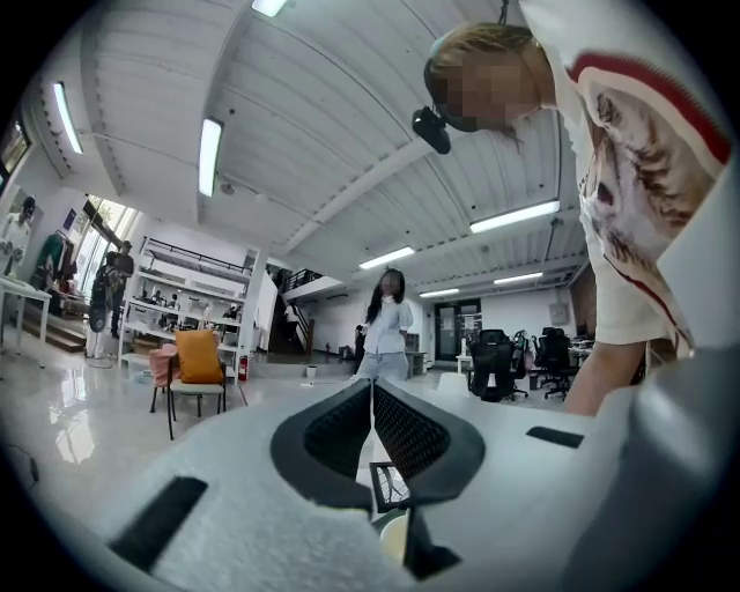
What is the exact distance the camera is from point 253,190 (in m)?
1.874

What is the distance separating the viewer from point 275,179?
1985 millimetres

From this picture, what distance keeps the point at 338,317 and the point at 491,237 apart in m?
5.099

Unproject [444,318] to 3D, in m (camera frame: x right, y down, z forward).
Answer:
(2.541, 0.821, 5.622)

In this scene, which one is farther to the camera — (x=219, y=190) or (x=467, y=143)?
(x=219, y=190)

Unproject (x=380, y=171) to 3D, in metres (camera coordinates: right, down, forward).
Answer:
(0.128, -1.387, 1.730)

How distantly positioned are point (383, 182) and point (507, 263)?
12.287 ft

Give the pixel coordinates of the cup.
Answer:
[393, 539]

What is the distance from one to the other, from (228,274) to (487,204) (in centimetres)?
446.6

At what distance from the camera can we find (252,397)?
6.542ft

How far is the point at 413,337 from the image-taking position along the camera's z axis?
16.768 ft

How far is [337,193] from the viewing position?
2289 millimetres

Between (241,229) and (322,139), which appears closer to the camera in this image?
(322,139)

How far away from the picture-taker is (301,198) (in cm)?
236.7

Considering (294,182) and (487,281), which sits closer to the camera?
(294,182)

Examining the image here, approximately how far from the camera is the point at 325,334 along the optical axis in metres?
6.236

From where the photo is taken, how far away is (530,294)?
443.0cm

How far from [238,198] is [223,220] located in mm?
899
